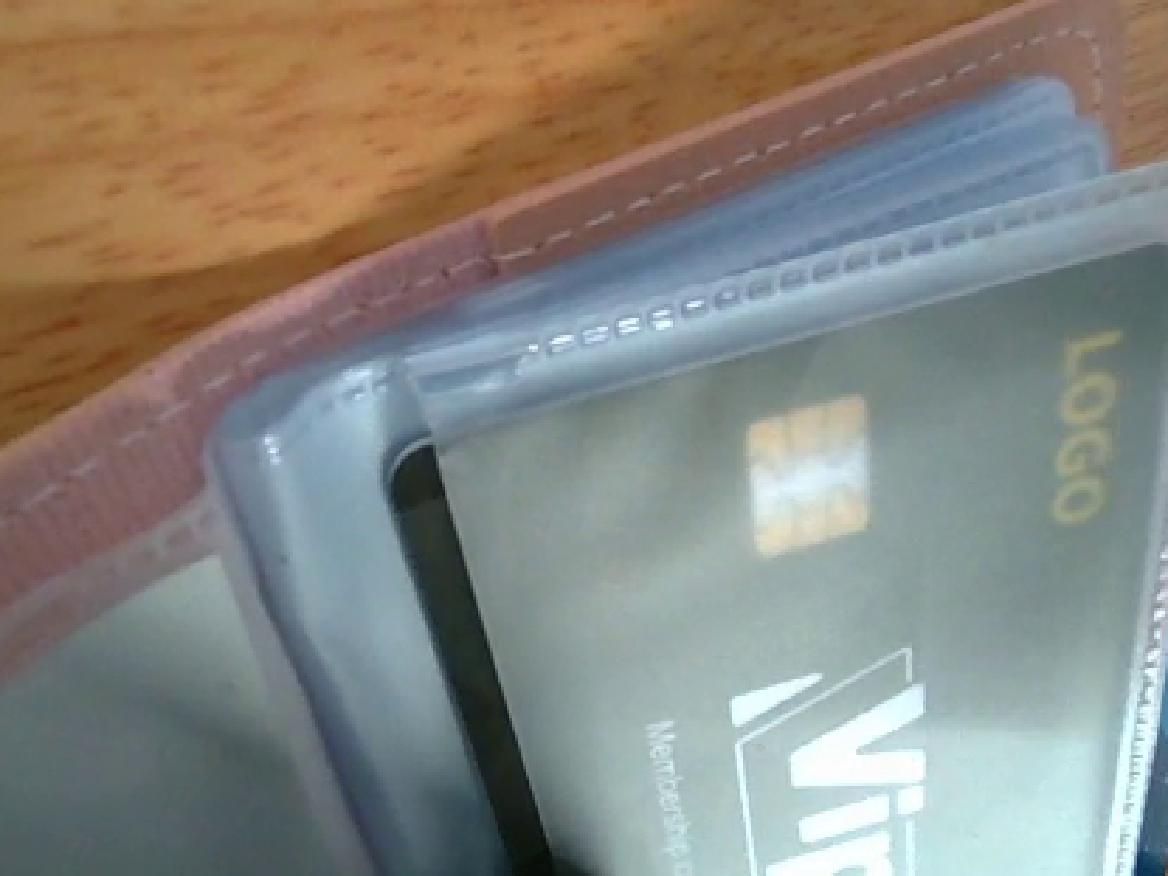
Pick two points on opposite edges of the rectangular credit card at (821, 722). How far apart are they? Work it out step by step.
Real size: about 5.1 cm
Edges: (535, 800), (1143, 636)
Apparent size = sqrt((1143 - 535)^2 + (800 - 636)^2) = 630 px
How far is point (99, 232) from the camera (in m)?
0.06
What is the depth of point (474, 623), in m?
0.07
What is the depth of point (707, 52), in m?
0.07
